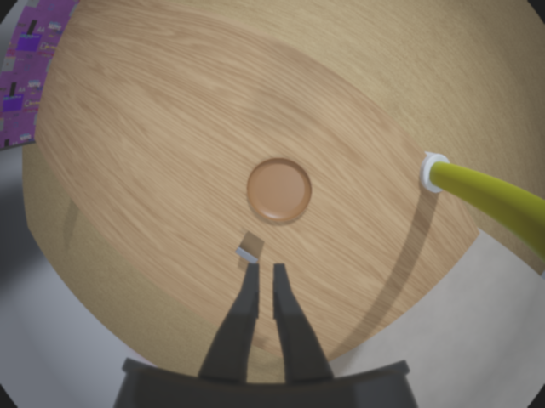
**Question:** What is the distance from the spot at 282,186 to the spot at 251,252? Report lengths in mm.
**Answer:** approximately 155 mm

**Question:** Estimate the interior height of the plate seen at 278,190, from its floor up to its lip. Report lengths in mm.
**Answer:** approximately 13 mm

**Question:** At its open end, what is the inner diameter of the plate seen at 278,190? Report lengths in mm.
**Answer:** approximately 137 mm

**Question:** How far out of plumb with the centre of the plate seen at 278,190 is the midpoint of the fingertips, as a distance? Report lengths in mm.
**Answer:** approximately 44 mm

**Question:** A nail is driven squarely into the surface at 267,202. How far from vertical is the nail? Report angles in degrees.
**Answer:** approximately 0 degrees

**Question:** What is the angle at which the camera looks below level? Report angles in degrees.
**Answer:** approximately 70 degrees

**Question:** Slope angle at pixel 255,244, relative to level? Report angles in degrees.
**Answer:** approximately 90 degrees

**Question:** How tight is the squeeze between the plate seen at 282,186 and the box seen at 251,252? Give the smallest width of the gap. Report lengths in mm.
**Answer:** approximately 59 mm

